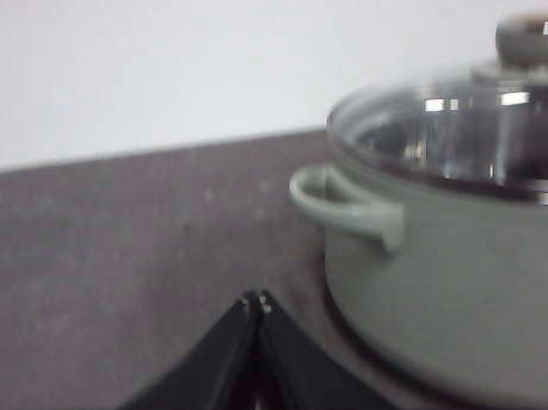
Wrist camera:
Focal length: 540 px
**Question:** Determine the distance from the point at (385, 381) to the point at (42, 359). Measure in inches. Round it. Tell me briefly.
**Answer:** Somewhere around 9 in.

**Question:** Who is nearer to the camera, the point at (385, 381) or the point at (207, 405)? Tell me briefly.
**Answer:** It looks like the point at (207, 405) is nearer.

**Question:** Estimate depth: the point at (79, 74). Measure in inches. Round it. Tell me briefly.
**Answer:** Maybe 29 in.

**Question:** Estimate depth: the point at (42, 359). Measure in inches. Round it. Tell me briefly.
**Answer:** It's roughly 14 in from the lens.

